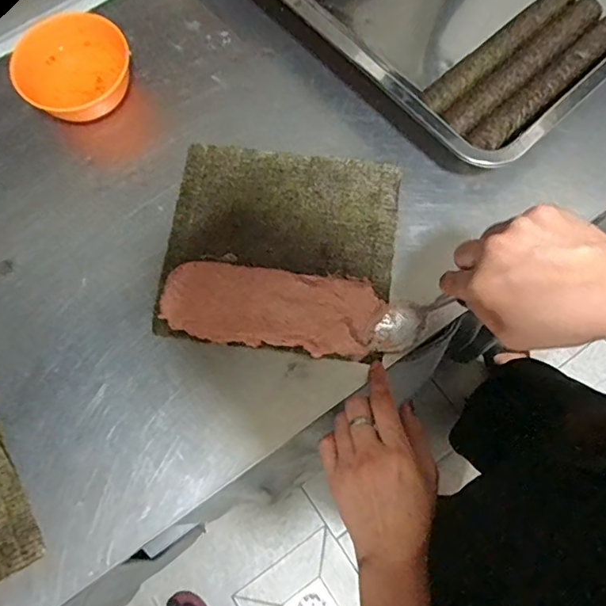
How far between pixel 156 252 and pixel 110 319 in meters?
0.071

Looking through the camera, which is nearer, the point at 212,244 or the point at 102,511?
the point at 102,511

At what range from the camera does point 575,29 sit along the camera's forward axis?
47.9cm

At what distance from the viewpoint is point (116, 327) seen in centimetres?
44.6

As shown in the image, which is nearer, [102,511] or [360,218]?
[102,511]

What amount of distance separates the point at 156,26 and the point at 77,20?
0.265 feet

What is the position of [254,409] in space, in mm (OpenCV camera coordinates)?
(-40, 88, 425)

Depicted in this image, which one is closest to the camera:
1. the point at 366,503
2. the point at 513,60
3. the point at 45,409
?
the point at 366,503

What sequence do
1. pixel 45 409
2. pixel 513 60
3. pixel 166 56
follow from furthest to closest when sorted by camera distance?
pixel 166 56 → pixel 513 60 → pixel 45 409

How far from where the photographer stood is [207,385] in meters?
0.431

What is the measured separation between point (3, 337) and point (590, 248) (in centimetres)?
45.0

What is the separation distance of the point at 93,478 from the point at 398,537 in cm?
23.8

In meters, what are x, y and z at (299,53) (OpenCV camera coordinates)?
(-0.003, -0.250, 0.519)

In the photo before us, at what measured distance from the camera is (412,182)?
47.6cm

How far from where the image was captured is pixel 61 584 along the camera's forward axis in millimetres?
394

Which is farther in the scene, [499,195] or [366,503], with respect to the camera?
[499,195]

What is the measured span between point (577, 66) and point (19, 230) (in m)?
0.535

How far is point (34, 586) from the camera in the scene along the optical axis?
392 mm

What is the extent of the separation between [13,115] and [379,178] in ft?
1.176

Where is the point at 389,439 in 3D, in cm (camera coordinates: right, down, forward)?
(6.3, 9.9, 37.7)

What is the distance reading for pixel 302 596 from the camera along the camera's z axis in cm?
110.4

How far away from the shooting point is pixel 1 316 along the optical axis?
452mm

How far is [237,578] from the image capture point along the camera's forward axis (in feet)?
3.643
